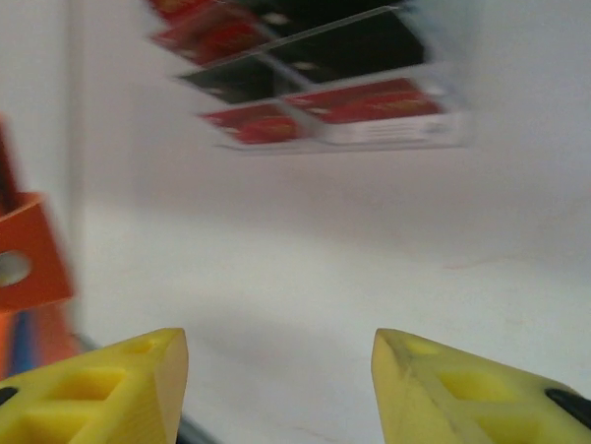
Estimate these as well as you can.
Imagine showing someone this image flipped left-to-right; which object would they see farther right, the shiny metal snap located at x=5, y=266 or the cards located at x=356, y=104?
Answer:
The shiny metal snap.
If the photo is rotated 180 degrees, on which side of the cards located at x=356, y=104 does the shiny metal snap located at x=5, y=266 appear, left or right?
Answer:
Right.
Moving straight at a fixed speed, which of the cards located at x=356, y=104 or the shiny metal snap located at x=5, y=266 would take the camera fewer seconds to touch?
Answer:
The shiny metal snap.
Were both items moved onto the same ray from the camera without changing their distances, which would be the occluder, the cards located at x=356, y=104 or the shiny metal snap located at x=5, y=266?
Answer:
The shiny metal snap.
